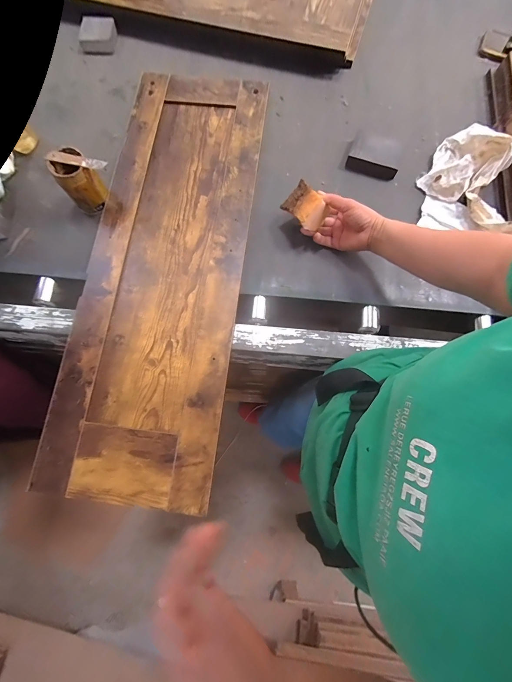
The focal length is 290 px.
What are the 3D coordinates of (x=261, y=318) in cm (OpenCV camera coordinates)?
(1.0, -4.1, 51.8)

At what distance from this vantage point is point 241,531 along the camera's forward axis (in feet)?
3.626

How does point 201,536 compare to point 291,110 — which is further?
point 201,536

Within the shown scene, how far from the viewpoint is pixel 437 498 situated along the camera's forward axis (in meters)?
0.182

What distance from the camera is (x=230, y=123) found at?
23.10 inches

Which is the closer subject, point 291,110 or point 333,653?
point 291,110

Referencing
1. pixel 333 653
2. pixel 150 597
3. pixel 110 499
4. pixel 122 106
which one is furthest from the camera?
pixel 150 597

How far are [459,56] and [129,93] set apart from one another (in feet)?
2.375

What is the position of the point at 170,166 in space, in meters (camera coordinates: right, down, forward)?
(-0.168, -0.344, 0.567)

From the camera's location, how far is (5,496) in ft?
3.546

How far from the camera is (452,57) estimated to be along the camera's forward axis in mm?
633

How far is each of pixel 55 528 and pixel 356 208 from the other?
4.820 ft

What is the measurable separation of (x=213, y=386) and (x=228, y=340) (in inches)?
3.15

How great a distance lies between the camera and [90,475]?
434 mm

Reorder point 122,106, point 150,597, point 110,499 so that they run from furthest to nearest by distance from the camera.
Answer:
point 150,597 → point 122,106 → point 110,499

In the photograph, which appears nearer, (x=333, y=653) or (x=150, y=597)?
(x=333, y=653)

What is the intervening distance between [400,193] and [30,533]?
1.598m

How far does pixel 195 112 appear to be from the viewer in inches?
23.50

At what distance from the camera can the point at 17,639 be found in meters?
0.936

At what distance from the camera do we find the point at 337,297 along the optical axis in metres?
0.512

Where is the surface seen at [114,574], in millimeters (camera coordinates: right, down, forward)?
(-536, 890, 1095)

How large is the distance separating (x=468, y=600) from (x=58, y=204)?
2.488 ft

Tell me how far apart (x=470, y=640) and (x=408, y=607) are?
0.116 ft
